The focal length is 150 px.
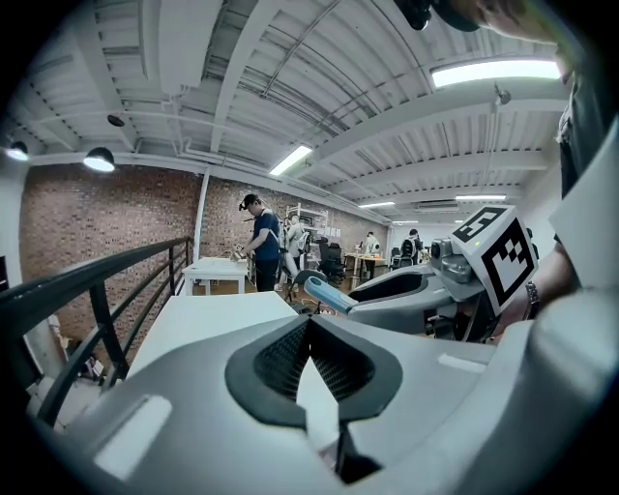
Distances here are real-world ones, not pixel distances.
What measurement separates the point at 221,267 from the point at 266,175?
2.813 meters

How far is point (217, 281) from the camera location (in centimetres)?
274.0

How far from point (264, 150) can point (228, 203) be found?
146.0 cm

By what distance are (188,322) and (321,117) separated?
278.4 cm

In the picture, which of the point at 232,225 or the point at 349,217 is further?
the point at 349,217

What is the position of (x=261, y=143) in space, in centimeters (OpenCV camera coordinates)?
(-99.0, -207.9, 254.2)

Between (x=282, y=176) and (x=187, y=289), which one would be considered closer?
(x=187, y=289)

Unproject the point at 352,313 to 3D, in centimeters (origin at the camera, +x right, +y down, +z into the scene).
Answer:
(4.1, 6.7, 13.2)

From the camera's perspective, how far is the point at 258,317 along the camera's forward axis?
58.5 cm

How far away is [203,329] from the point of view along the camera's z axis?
0.423 meters

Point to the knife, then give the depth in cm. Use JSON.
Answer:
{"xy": [323, 291], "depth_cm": 15.3}

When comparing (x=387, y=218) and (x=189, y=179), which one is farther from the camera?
(x=387, y=218)

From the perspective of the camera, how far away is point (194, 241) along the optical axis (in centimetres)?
258.2

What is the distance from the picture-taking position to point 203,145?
2.374 metres

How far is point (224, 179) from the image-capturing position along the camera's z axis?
297.4 cm

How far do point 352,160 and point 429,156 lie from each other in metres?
1.716

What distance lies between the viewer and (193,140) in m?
2.137

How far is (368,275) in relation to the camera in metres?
4.764
